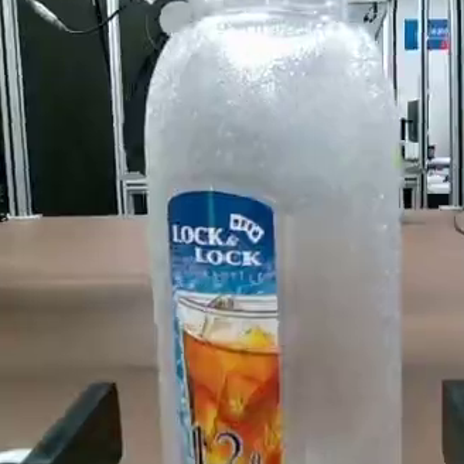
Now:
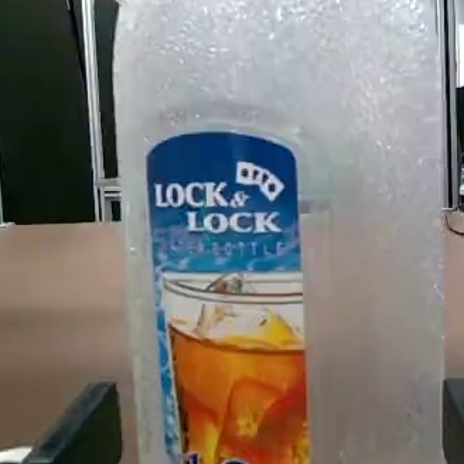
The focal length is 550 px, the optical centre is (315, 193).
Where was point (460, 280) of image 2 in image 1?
[459, 281]
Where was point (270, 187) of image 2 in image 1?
[254, 233]
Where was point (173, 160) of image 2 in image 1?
[185, 209]
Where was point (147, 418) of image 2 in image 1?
[165, 398]
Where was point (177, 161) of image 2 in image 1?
[188, 210]
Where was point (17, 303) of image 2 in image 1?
[48, 293]
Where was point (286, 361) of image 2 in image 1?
[264, 360]
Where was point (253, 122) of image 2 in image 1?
[243, 186]
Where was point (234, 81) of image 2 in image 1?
[229, 157]
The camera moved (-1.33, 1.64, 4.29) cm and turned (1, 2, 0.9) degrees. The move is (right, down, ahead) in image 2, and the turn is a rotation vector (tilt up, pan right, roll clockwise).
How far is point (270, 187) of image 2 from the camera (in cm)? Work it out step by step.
In image 1: (254, 233)
Lens distortion: small
Without the rotation = (254, 233) rotated by (-1, -2, -0.9) degrees = (235, 244)
Shift in y = 244 - 187 = 57 px
Pixels from centre = 244 - 193 = 51 px
Depth = (focal length * move down - pixels from centre * move ahead) / shift = (550 * 1.64 - 51 * 4.29) / 57 = (902 - 218.79) / 57 = 683.21 / 57 = 12.0 cm
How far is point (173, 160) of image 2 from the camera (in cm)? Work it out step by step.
In image 1: (185, 209)
Lens distortion: small
Without the rotation = (185, 209) rotated by (-1, -2, -0.9) degrees = (165, 221)
Shift in y = 221 - 160 = 61 px
Pixels from centre = 221 - 193 = 28 px
Depth = (focal length * move down - pixels from centre * move ahead) / shift = (550 * 1.64 - 28 * 4.29) / 61 = (902 - 120.12) / 61 = 781.88 / 61 = 12.8 cm
